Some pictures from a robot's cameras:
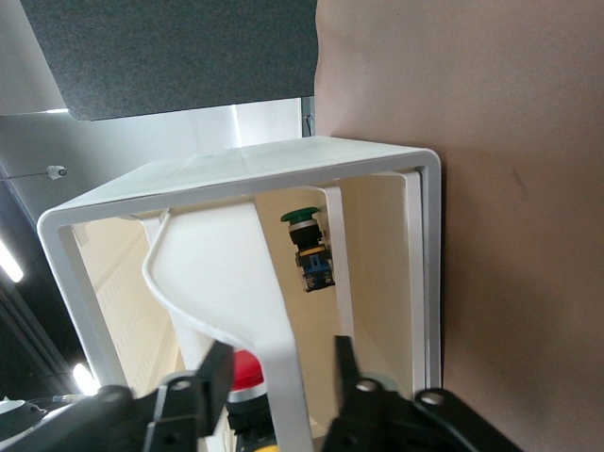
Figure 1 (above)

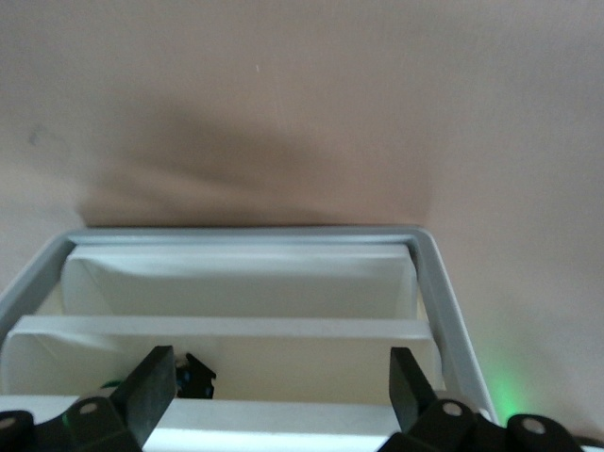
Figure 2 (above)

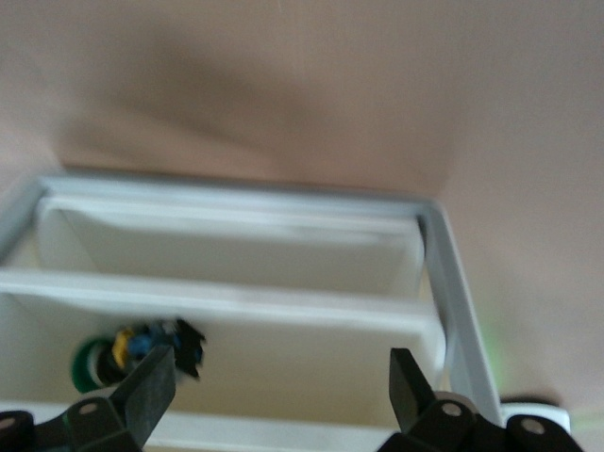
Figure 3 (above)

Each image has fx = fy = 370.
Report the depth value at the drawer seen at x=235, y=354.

9.4 inches

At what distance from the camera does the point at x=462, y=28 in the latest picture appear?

6.6 inches

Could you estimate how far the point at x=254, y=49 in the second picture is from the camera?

7.6 inches

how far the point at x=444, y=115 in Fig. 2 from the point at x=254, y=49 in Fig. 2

4.5 inches

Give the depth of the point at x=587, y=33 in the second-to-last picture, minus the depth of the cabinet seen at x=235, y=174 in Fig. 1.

-3.8 inches

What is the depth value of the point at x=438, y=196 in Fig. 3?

9.8 inches

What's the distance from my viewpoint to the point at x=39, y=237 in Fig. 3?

9.4 inches

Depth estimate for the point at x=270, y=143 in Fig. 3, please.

8.9 inches

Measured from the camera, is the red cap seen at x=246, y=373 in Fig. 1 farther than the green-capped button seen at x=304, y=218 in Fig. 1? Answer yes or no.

No

